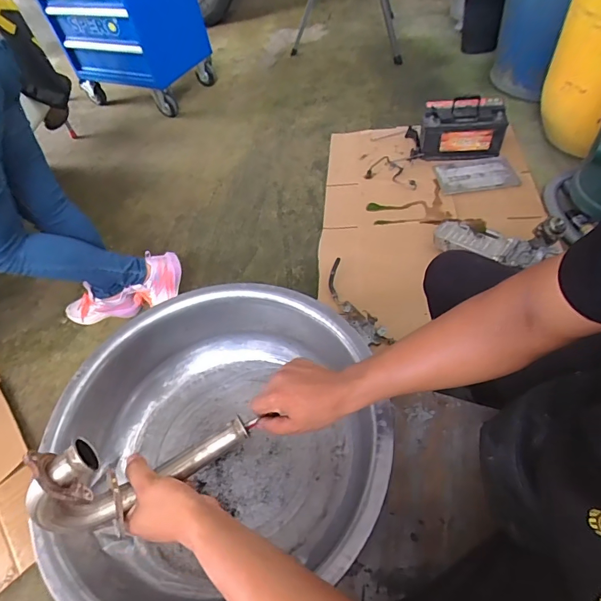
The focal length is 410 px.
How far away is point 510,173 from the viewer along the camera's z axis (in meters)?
1.544

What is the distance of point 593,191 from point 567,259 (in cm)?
107.5

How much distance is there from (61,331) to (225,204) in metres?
0.796

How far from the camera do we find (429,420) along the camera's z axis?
694mm

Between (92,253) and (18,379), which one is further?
(18,379)

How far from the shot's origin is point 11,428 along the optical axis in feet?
3.882

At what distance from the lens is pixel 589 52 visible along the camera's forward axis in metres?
1.274

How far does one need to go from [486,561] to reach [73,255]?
111.9 cm

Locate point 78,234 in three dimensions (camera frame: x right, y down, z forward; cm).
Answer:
(-61.7, -18.4, 113.8)

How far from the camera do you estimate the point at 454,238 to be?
1.297 metres

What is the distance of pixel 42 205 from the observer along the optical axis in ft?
3.511

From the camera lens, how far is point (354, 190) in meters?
1.653

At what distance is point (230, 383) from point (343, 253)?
758mm

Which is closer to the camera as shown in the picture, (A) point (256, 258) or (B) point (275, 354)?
(B) point (275, 354)

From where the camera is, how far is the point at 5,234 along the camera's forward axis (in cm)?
100.0

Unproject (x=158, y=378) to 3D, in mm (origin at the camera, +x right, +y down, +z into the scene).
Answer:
(-260, 143, 752)

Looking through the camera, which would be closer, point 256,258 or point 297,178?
point 256,258

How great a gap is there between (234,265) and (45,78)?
83.1 cm

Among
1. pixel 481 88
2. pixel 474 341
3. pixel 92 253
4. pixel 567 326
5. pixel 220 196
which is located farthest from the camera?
pixel 481 88

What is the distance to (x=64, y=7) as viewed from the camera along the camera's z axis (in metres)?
2.040

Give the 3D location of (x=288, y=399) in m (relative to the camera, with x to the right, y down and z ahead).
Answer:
(-0.015, 0.121, 0.499)

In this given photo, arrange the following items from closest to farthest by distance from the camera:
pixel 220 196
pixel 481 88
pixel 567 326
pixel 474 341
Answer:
pixel 567 326 → pixel 474 341 → pixel 220 196 → pixel 481 88

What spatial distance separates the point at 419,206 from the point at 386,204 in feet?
0.401
